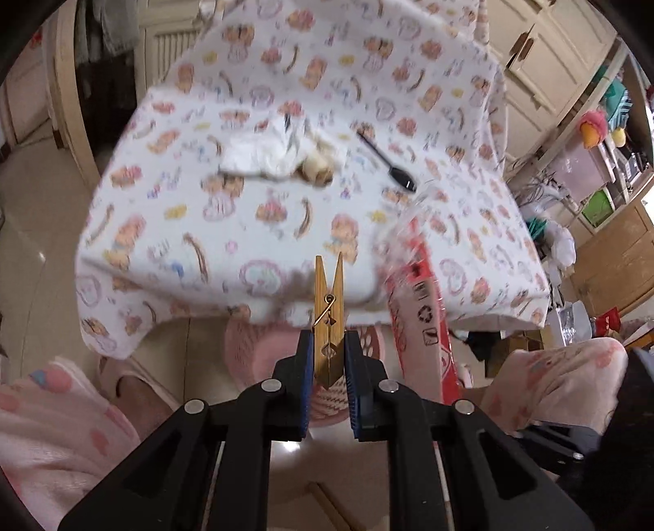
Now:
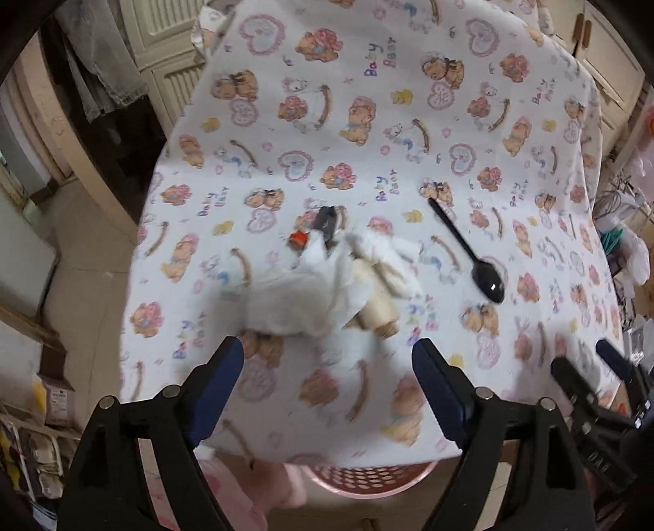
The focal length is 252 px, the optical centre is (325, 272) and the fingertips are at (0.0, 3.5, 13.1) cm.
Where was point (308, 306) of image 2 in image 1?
[269, 152]
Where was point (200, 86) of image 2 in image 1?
[215, 28]
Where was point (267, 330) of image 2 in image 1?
[235, 169]
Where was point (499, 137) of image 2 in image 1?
[415, 97]
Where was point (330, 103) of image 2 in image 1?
[297, 58]
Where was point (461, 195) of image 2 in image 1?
[382, 134]
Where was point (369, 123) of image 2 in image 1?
[320, 75]
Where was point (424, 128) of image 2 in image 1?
[358, 84]
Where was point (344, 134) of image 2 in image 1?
[301, 80]
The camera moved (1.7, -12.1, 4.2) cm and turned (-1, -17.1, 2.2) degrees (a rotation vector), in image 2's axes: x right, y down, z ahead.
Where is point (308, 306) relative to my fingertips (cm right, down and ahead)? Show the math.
In image 1: (269, 152)
Lens distortion: too large to triangulate
Depth by eye ~ 15.0 cm
Right of the camera = (x - centre x) * depth / focal length = (308 - 325) * 15.0 / 252 = -1.0 cm
Down from the camera = (y - centre y) * depth / focal length = (306 - 272) * 15.0 / 252 = 2.0 cm
Offset = (right, down, depth) - fingertips = (-1.0, 2.0, 15.0) - (0.0, 3.5, 13.1) = (-1.0, -1.5, 1.9) cm
Between the fingers? no
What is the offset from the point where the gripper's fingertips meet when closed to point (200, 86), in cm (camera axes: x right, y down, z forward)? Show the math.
In image 1: (215, 28)
Lens distortion: too large to triangulate
Depth by eye ~ 14.0 cm
Right of the camera ~ -9.9 cm
Down from the camera ~ -14.8 cm
Offset = (right, down, depth) - fingertips = (-9.9, -14.8, 14.0) - (0.0, 3.5, 13.1) = (-9.9, -18.3, 0.9) cm
Between the fingers? no
